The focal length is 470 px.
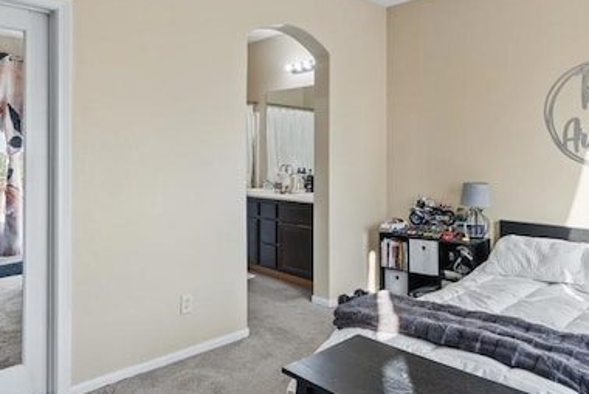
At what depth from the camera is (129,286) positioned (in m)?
3.07

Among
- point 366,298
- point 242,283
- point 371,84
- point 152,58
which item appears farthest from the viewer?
point 371,84

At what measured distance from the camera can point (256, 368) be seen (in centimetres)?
314

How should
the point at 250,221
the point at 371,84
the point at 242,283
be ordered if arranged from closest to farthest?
the point at 242,283 → the point at 371,84 → the point at 250,221

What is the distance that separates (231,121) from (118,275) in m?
1.22

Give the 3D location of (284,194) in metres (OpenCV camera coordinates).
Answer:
(-0.09, -0.04, 5.26)

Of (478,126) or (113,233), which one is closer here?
(113,233)

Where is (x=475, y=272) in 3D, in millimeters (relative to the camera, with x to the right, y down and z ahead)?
(1281, 529, 3270)

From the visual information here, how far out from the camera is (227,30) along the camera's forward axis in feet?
11.0

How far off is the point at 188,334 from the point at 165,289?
0.37 m

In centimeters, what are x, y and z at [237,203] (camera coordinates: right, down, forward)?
(-39, 4, 354)

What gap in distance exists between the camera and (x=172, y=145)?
10.4 feet

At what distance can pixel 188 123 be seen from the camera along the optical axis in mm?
3226

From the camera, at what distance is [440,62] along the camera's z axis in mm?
3977

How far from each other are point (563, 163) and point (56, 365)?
3425mm

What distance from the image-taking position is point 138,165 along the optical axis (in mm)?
3036

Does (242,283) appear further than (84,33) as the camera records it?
Yes

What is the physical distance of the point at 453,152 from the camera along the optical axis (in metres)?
3.94

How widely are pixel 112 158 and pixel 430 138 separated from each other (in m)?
2.58

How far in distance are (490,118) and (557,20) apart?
88cm

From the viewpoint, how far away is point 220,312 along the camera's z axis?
3.50 metres

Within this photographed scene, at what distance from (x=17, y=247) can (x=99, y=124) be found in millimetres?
766

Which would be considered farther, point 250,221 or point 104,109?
point 250,221
